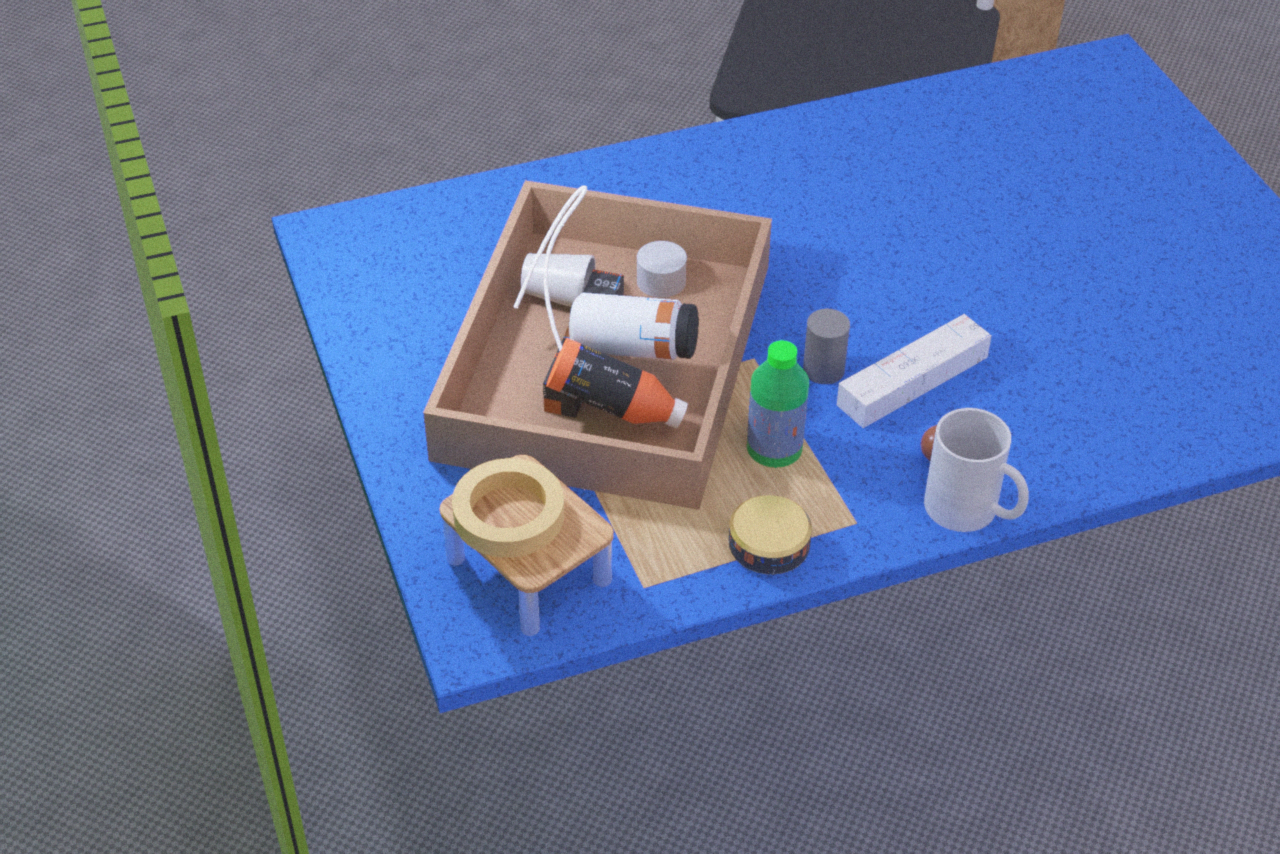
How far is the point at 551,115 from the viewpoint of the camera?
3855 mm

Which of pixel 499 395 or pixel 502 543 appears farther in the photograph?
pixel 499 395

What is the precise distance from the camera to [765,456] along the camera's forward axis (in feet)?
6.765

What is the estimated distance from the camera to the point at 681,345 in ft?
6.762

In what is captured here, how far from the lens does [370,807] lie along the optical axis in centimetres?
272.8

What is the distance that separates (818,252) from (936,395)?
0.886ft

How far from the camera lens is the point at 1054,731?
2.826 meters

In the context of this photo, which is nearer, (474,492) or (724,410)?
(474,492)

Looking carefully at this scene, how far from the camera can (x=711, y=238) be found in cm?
227.5

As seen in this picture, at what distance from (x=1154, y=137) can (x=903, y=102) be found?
0.327 meters

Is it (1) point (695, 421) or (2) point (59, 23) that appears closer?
(1) point (695, 421)

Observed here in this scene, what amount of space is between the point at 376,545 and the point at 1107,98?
1324 millimetres

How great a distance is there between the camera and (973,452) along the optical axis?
2028mm

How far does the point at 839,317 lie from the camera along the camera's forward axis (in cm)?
213.3

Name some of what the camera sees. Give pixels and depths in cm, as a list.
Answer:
- box [913, 370]: 212.7 cm
- bottle [777, 408]: 200.6 cm

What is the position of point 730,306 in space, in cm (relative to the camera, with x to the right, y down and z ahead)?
(10.6, -14.1, 224.6)

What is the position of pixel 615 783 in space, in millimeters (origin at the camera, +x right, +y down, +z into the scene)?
(-35, 513, 2758)

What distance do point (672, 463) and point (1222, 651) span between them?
131.1cm
